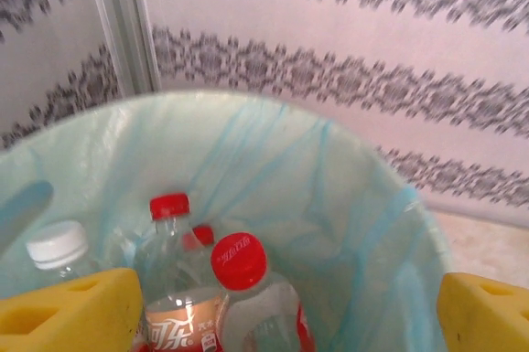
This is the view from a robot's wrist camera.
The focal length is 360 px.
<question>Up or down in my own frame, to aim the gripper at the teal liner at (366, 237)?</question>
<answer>down</answer>
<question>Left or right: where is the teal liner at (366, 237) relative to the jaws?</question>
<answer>right</answer>
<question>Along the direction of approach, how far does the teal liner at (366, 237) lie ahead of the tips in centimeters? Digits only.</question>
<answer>12.5</answer>
